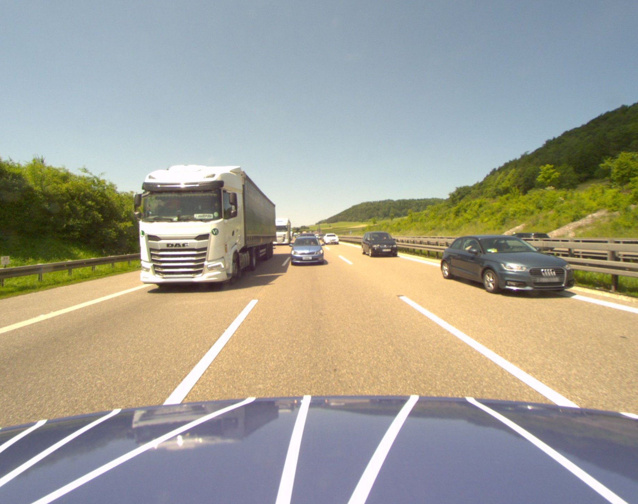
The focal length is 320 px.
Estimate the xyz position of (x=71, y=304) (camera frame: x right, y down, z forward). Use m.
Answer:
(-6.48, 1.36, 8.12)

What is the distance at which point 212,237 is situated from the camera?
337 inches

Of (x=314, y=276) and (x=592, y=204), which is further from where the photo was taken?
(x=592, y=204)

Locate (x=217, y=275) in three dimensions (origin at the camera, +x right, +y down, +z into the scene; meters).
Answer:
(-2.82, 0.64, 8.77)

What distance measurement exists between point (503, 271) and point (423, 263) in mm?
8721

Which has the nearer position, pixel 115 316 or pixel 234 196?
pixel 115 316

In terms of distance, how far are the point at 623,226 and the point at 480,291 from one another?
34.8 metres

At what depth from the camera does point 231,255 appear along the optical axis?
31.5ft

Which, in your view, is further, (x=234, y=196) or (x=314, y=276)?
(x=314, y=276)

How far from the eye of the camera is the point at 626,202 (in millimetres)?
34310

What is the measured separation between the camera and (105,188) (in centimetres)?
1852

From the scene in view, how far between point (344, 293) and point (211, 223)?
4.15 m

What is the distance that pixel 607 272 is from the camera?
7.80m

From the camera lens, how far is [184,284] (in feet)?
28.0

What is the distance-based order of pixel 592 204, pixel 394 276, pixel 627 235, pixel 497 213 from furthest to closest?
1. pixel 497 213
2. pixel 592 204
3. pixel 627 235
4. pixel 394 276

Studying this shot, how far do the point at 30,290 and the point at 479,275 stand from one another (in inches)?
515

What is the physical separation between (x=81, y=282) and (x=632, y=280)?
1613cm

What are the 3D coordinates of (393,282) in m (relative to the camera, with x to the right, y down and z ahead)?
(2.38, 0.98, 10.44)

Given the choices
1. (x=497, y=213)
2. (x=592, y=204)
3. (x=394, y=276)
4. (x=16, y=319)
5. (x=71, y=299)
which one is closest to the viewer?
(x=16, y=319)

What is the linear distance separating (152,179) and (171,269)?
8.58 ft

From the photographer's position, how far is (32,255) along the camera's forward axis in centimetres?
1390

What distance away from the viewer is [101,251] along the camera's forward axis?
18.2 m

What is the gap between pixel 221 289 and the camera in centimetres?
998
